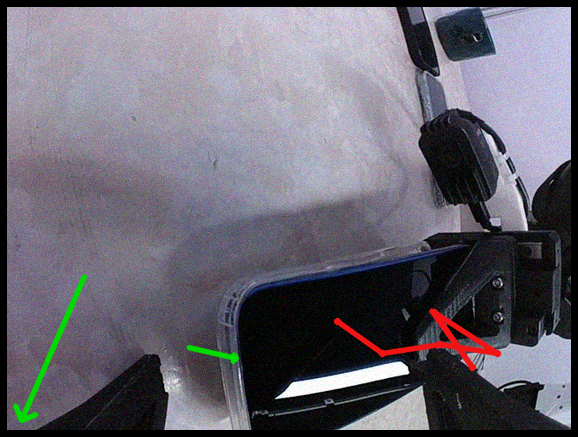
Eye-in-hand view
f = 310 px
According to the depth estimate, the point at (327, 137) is 0.173m from the camera.
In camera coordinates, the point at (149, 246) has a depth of 0.100m.
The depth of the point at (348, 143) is 0.187m.
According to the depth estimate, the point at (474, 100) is 0.569m from the camera.
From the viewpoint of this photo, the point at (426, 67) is 0.304m away.
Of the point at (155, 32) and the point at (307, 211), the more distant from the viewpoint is the point at (307, 211).
